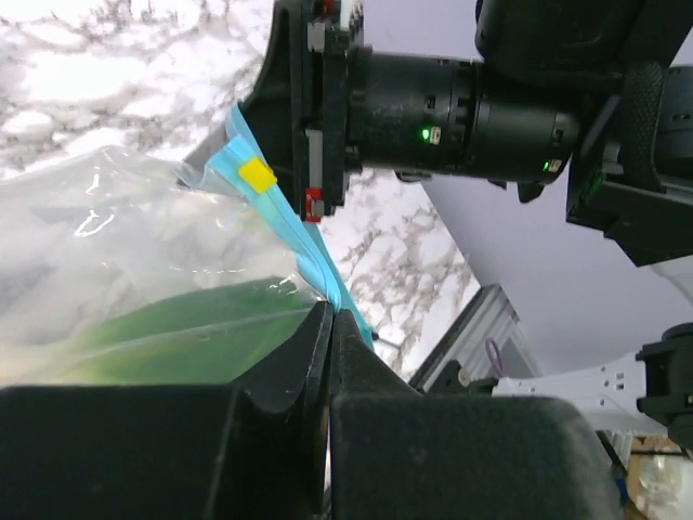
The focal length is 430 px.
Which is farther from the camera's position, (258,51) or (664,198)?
(258,51)

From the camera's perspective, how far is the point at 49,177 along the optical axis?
41.1 centimetres

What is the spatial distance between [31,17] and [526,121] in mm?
519

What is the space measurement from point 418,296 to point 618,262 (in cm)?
32.3

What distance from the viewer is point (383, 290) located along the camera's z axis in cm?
65.2

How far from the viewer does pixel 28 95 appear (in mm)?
419

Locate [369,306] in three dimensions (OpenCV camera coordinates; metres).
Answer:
(0.030, 0.060, 0.628)

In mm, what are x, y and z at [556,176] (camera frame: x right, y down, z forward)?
(99, -43, 201)

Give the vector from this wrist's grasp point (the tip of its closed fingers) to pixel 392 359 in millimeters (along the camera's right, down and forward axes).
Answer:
(70, 121, 481)

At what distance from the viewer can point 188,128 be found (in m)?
0.517

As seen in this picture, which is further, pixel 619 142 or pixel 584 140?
pixel 584 140

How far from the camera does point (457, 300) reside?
2.477ft

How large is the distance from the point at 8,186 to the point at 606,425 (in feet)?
2.016

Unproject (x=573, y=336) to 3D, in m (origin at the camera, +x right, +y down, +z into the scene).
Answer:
(0.420, 0.133, 0.790)

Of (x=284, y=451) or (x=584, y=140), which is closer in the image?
(x=284, y=451)

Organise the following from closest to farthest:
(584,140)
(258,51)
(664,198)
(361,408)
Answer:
(361,408)
(664,198)
(584,140)
(258,51)

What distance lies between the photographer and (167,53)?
52.4 centimetres

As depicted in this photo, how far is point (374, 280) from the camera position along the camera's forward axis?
64.5 centimetres

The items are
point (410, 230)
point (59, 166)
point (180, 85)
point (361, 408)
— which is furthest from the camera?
point (410, 230)

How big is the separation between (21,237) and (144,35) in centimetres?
28.8

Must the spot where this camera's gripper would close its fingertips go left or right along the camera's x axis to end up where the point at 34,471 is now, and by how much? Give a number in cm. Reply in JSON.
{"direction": "left", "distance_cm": 1.6}

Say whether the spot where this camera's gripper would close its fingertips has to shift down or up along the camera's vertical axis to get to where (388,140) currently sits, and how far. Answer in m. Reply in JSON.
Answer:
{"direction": "up", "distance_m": 0.076}

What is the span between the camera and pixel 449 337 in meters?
0.720

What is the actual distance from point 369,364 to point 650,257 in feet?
0.592

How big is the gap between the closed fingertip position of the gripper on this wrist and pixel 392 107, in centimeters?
10.1

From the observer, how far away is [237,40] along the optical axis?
595 mm

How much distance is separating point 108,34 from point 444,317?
2.018 ft
